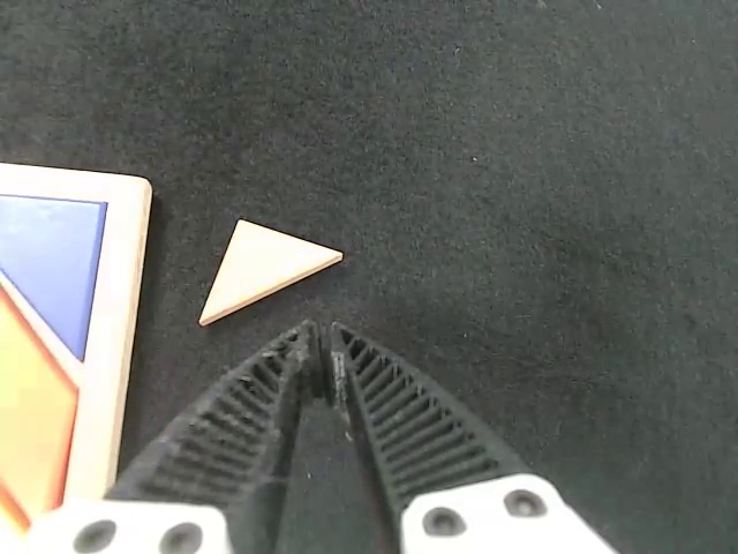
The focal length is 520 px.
The surface at x=641, y=365 closer than 5 inches to the lens? (yes/no) -> no
does the tan triangle at pixel x=269, y=268 exceed 10 inches in distance from the camera
(yes/no) -> no
Out of the surface at x=680, y=331 and the surface at x=212, y=398, which is closer in? -> the surface at x=212, y=398
In the actual world, the tan triangle at pixel x=269, y=268 is how far from the surface at x=725, y=274? Round it. -> 7 inches
How distant is the surface at x=547, y=201 from the surface at x=680, y=331? Round it. -> 3 inches
Can you tell how far the surface at x=547, y=201 is from the camera? Round it. -> 8 inches
How far off is the surface at x=452, y=233 from whoever took this picture? Round it. -> 7 inches
